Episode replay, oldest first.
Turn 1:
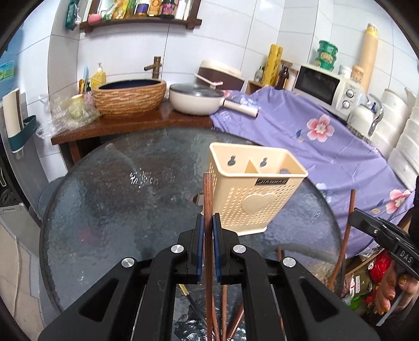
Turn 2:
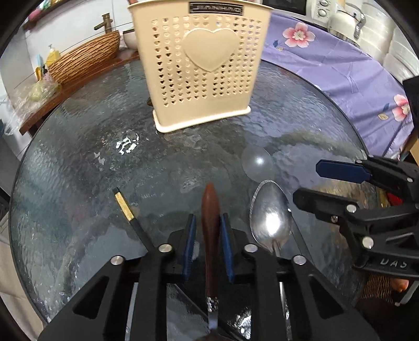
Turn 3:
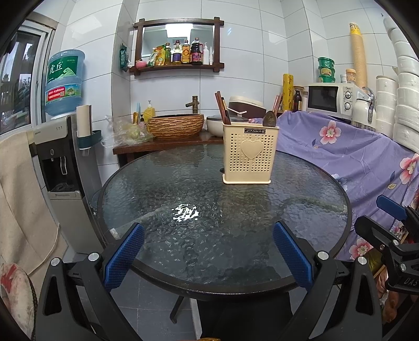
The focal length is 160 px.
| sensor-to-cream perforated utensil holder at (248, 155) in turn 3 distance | 39.4 cm |
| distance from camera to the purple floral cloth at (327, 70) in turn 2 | 39.6 cm |
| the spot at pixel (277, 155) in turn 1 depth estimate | 26.2 cm |
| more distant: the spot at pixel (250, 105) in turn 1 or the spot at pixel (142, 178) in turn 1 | the spot at pixel (250, 105) in turn 1 |
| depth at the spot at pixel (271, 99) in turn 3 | 133.7 cm |
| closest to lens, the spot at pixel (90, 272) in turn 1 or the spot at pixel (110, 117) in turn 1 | the spot at pixel (90, 272) in turn 1 |
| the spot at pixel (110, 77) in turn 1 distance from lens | 73.9 cm |
